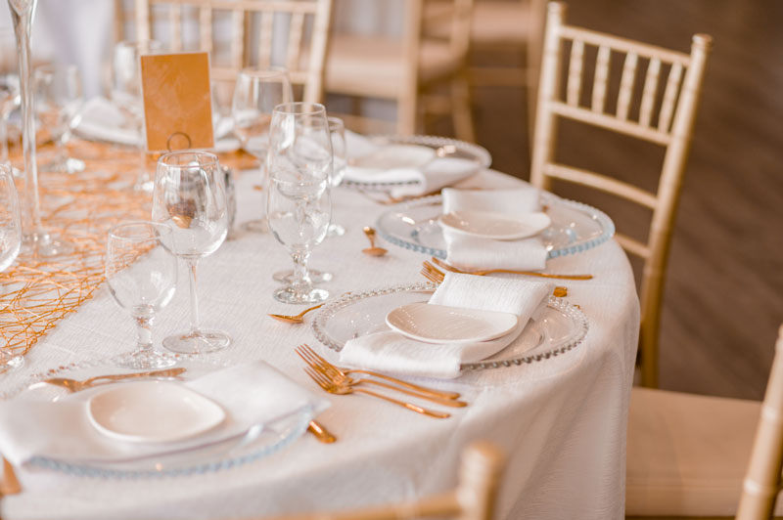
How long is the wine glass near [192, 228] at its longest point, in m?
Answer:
0.23 metres
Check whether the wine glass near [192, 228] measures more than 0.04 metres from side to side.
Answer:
Yep
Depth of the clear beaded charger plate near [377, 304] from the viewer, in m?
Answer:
1.62 metres
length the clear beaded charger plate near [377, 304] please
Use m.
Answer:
0.31 metres
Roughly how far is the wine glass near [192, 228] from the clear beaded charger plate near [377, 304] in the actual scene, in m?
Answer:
0.25 metres
